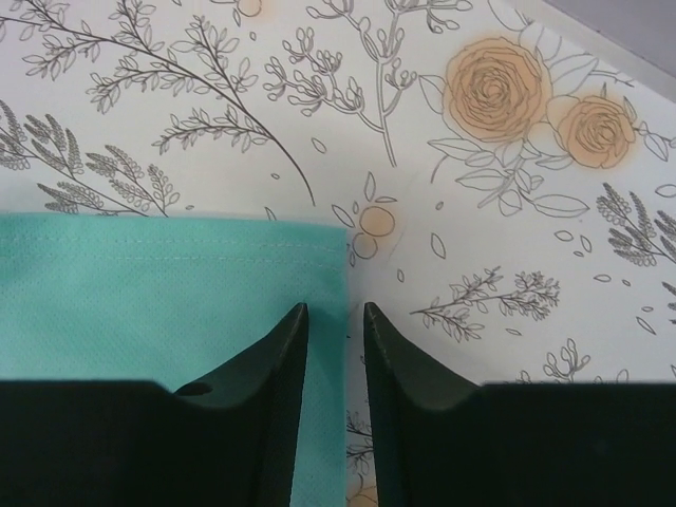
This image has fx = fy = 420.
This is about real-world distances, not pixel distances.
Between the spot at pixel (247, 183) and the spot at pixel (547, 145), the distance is 4.4 inches.
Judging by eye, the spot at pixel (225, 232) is 6.0 inches from the camera.
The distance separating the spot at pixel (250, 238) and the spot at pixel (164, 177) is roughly 1.6 inches.
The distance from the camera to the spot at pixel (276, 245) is 6.0 inches.
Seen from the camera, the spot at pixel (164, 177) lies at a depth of 6.1 inches.
